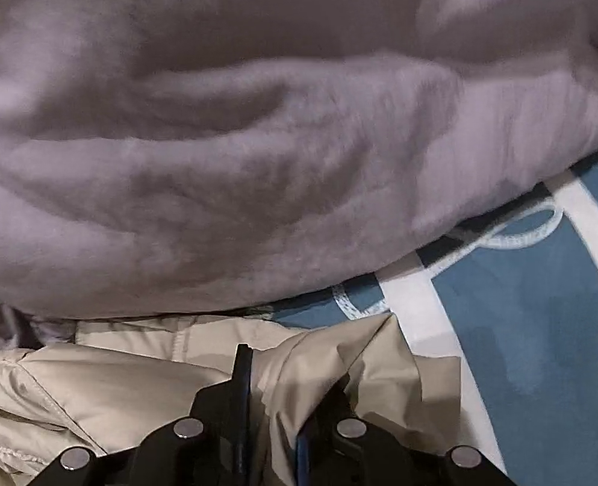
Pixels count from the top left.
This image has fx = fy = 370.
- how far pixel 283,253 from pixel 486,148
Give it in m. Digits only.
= 0.116
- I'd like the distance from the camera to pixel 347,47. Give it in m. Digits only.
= 0.130
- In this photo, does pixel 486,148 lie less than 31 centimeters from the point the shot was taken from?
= Yes
